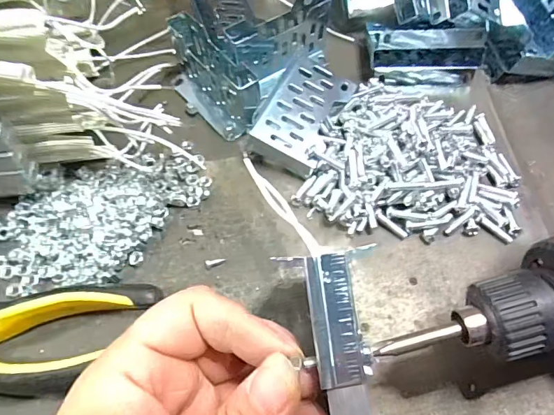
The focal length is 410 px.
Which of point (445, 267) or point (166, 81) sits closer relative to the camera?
point (445, 267)

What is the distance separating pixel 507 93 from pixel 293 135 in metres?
0.16

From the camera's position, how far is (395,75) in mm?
306

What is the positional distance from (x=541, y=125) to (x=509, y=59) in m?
0.05

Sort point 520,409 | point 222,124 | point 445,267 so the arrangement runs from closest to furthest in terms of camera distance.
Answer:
point 520,409 < point 445,267 < point 222,124

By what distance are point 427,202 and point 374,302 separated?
6.9 centimetres

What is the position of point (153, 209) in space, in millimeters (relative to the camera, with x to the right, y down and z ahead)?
(-72, 1, 245)

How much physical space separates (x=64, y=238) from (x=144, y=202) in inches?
1.94

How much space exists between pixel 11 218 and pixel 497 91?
0.33 meters

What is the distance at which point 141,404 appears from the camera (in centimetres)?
13.8

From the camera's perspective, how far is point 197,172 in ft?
0.86

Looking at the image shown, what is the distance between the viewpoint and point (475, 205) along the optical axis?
23.6 cm

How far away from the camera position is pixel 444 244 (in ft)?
0.78

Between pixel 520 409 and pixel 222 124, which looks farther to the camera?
pixel 222 124

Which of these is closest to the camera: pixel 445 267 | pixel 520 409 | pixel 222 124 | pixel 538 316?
pixel 538 316

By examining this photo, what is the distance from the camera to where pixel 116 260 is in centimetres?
23.6

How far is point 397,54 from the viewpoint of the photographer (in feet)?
0.99

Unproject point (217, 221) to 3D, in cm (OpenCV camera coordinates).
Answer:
(-3.5, 0.8, 24.3)

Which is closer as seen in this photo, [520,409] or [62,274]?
[520,409]

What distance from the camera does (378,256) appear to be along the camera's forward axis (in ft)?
0.77

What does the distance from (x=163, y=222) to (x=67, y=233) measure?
0.05 m

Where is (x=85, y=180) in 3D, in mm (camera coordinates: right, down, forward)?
(-118, -17, 263)

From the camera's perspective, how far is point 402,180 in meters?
0.24
